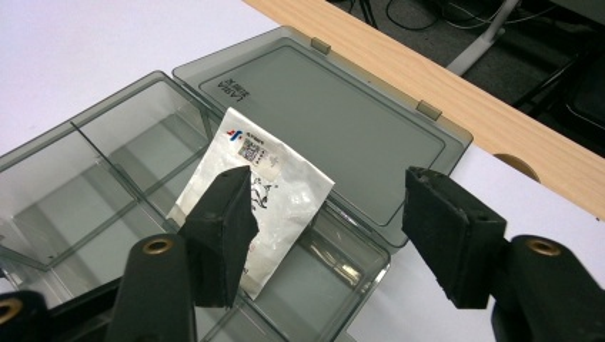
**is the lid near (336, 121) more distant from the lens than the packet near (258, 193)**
Yep

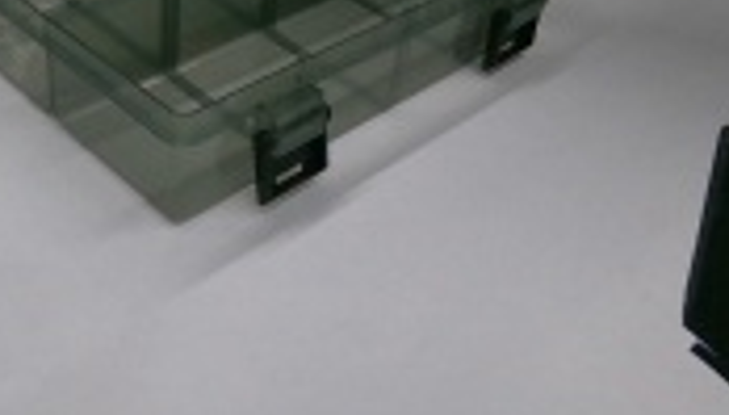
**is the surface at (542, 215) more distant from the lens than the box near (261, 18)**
Nope

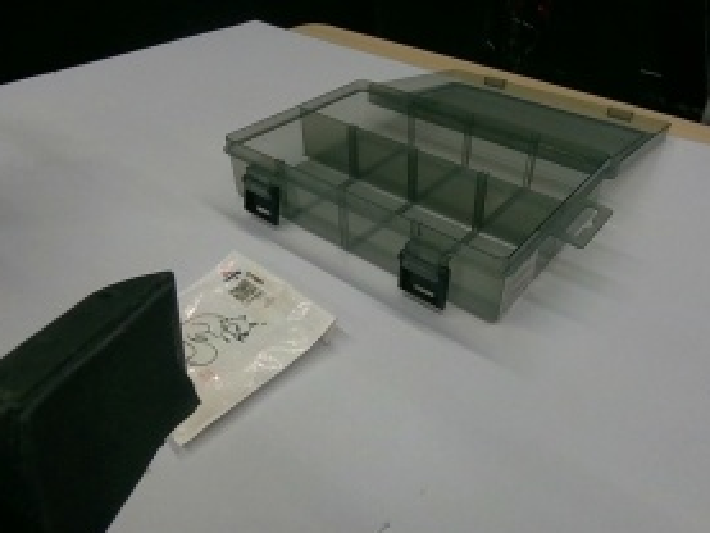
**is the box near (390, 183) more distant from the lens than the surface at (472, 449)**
Yep

